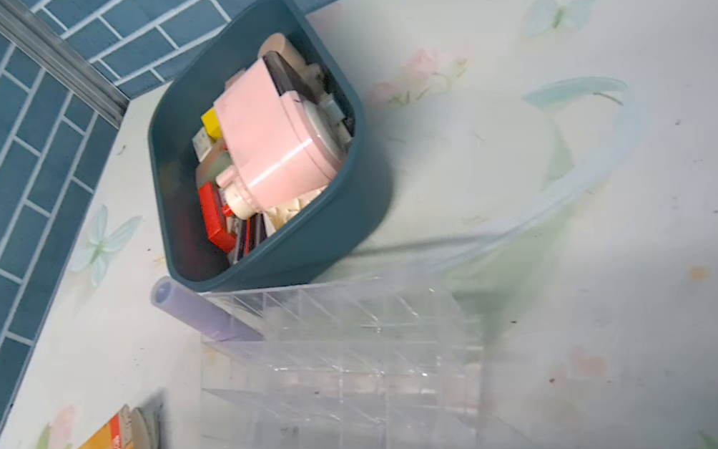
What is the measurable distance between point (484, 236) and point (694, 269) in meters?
0.097

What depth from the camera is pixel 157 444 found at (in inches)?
12.88

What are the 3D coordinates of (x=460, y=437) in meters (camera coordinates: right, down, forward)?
(0.050, 0.101, 0.240)

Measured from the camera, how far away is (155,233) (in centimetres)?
47.0

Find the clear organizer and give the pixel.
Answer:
(340, 416)

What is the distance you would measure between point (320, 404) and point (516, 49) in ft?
0.829

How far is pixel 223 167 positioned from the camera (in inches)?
16.22

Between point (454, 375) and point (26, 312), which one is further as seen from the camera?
point (26, 312)

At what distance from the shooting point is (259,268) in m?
0.293

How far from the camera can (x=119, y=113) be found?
0.688 meters

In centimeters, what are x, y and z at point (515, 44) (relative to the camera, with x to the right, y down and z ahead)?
(10.1, -10.9, 35.8)

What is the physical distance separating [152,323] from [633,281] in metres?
0.353

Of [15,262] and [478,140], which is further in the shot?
[15,262]

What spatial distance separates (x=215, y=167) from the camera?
413 millimetres

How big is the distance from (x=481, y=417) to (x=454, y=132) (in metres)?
0.177

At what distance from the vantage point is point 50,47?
2.031 feet

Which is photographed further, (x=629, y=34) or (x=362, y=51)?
(x=362, y=51)

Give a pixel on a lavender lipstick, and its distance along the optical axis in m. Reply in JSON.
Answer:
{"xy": [200, 314], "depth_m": 0.251}

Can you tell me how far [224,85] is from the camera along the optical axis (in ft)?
1.511
